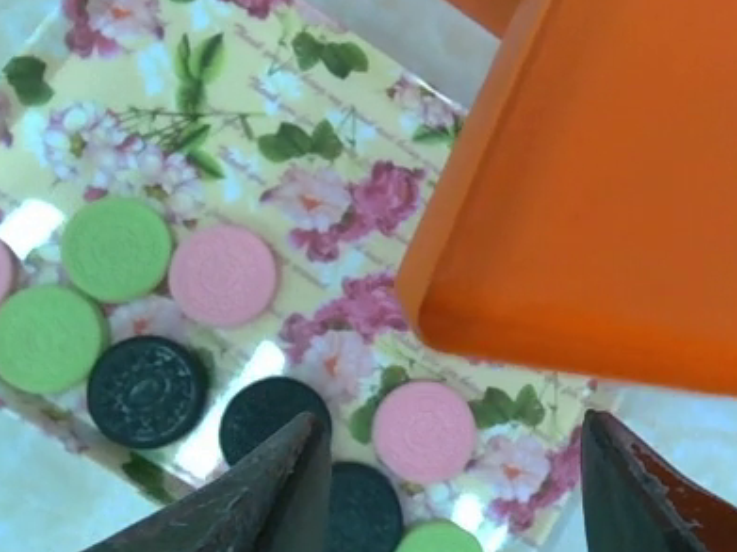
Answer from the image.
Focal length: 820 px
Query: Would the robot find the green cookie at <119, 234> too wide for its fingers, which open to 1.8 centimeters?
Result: Yes.
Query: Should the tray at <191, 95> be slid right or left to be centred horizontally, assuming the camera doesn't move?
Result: right
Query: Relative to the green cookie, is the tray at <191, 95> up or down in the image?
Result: up
